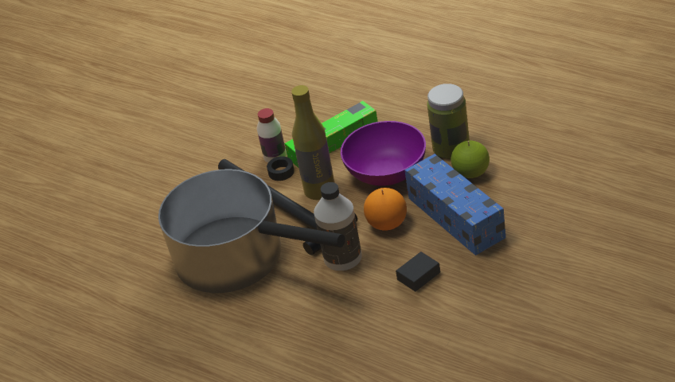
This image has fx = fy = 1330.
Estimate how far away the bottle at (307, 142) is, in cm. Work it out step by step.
Real size ~ 5.8 cm
Edges: (294, 145), (326, 139)
Size in the image = sqrt((326 - 294)**2 + (145 - 139)**2) = 33 px
Distance from the camera = focal length * real size / size in the image = 1330 * 5.8 / 33 = 233.8 cm
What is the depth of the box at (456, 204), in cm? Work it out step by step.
Real size ~ 21.1 cm
Edges: (412, 166), (499, 240)
Size in the image = sqrt((499 - 412)**2 + (240 - 166)**2) = 114 px
Distance from the camera = focal length * real size / size in the image = 1330 * 21.1 / 114 = 246.2 cm
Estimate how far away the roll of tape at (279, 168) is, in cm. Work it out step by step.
Real size ~ 4.8 cm
Edges: (267, 171), (292, 165)
Size in the image = sqrt((292 - 267)**2 + (171 - 165)**2) = 26 px
Distance from the camera = focal length * real size / size in the image = 1330 * 4.8 / 26 = 245.5 cm
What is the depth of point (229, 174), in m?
2.376
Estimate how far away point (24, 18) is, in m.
3.087
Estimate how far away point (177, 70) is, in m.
2.836
